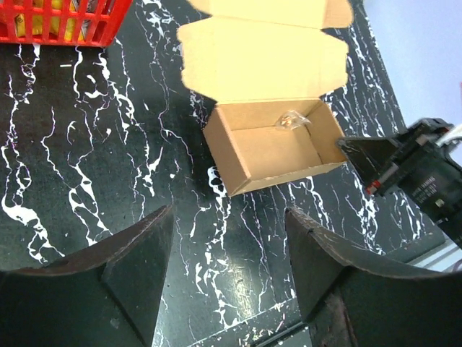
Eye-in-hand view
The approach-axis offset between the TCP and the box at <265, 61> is 10 inches.
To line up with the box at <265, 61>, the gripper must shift right.
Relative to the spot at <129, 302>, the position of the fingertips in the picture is higher.
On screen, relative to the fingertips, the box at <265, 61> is higher.
